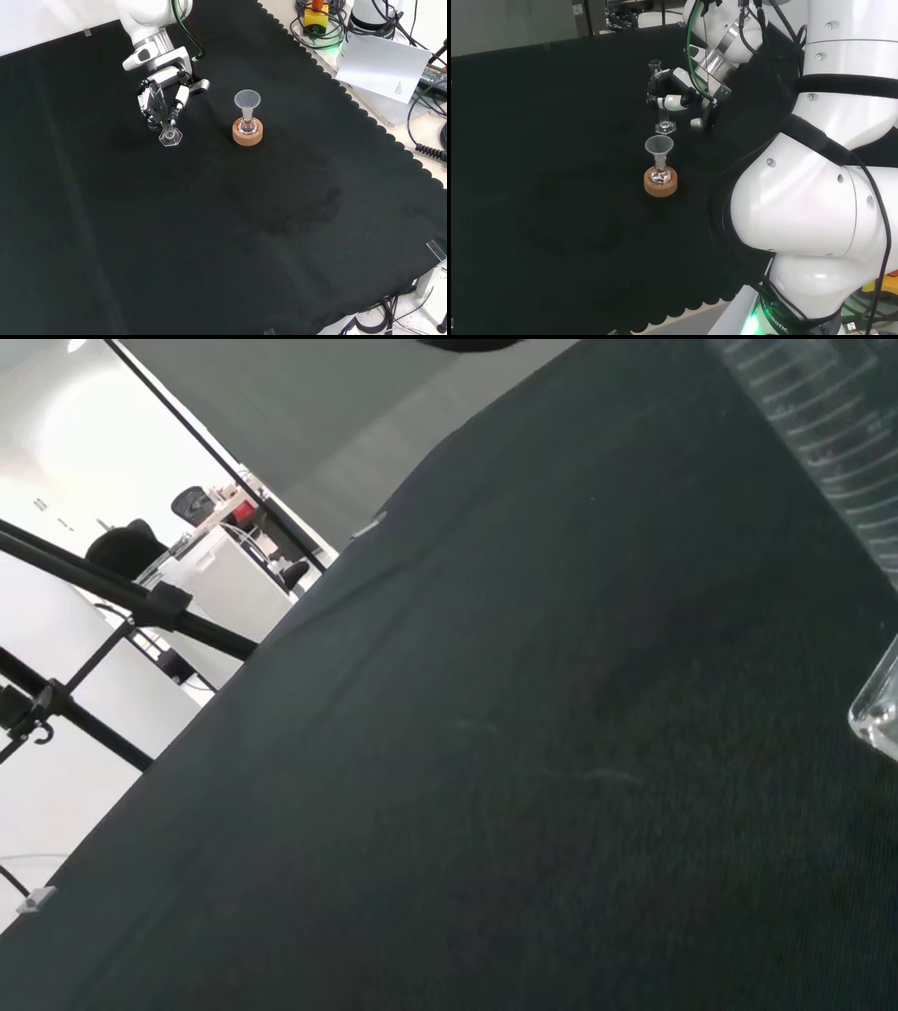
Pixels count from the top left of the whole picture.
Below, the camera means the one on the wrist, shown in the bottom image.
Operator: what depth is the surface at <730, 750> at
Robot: roughly 19.3 cm
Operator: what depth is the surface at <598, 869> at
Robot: roughly 19.3 cm
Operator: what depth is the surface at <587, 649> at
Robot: roughly 28.3 cm
